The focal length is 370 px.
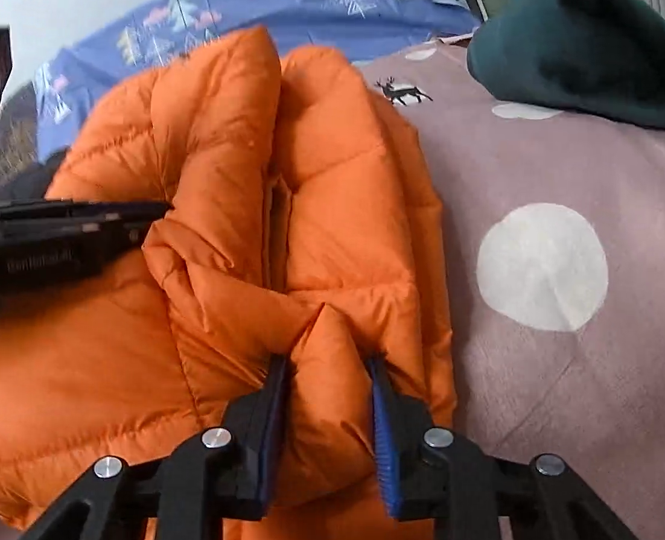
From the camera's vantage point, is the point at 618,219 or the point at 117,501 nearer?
the point at 117,501

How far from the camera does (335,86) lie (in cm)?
15.7

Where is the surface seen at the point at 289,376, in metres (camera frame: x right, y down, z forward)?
(-0.012, 0.031, 0.105)

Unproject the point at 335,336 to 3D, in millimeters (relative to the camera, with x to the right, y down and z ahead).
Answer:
(1, 19, 105)

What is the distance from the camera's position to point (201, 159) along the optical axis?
0.13m

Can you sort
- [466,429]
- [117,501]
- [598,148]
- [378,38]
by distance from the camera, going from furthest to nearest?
[378,38] → [598,148] → [466,429] → [117,501]

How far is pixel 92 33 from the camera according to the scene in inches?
33.24

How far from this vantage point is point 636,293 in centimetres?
12.3

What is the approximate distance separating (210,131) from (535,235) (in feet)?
0.50

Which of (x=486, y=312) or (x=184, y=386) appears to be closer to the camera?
(x=184, y=386)

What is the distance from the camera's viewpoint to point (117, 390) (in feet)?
0.30

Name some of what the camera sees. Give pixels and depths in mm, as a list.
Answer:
- folded dark green garment (606, 52): 186 mm
- bedspread (606, 366): 111 mm
- jacket (276, 219): 141 mm

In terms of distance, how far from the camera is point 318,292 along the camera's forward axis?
122 millimetres

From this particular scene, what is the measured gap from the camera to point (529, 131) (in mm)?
229

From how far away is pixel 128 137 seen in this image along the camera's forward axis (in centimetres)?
16.4

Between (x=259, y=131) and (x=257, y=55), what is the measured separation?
0.05 meters

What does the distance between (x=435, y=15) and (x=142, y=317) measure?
1.13 meters

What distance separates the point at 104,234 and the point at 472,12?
1.20 m
